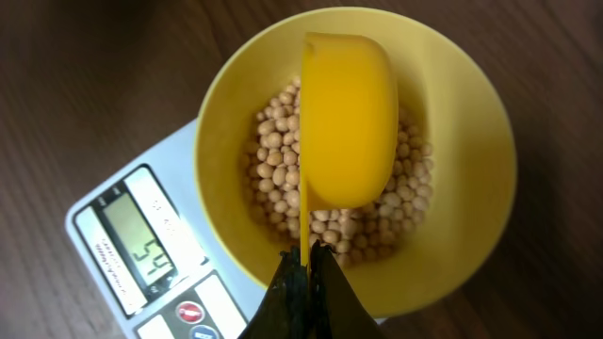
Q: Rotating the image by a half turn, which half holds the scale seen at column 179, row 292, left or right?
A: right
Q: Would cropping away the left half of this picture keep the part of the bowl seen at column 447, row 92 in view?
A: yes
